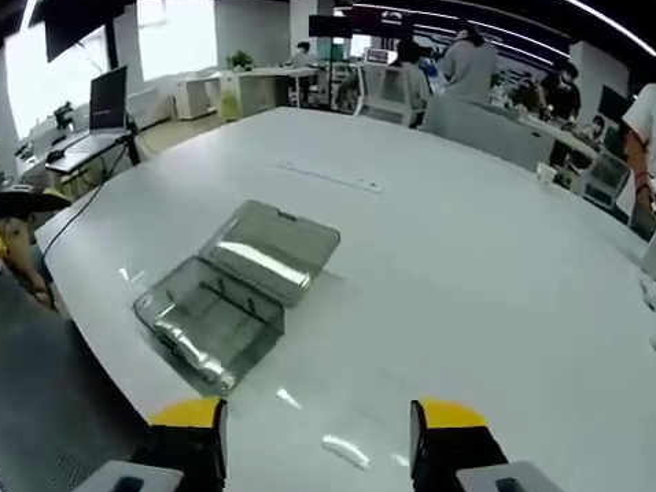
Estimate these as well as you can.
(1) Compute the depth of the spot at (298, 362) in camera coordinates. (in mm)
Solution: roughly 299 mm
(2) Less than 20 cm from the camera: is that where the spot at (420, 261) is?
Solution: no
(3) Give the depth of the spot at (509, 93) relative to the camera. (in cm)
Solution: roughly 231.2 cm
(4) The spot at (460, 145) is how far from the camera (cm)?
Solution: roughly 98.7 cm
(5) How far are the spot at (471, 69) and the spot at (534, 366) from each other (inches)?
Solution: roughly 91.5 in
